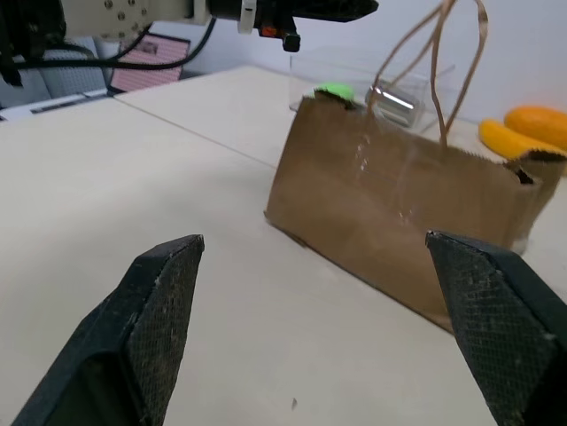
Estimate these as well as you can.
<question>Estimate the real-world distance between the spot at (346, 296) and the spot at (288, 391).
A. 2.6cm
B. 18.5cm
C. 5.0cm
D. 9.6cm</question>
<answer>D</answer>
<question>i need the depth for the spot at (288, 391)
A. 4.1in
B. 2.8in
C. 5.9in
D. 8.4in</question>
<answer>D</answer>
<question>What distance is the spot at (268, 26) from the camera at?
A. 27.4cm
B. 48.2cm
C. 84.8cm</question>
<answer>A</answer>
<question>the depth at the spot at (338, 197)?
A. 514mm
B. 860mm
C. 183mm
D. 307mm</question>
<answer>D</answer>
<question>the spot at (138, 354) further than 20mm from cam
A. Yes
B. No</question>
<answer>A</answer>
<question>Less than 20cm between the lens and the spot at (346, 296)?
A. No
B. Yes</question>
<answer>A</answer>
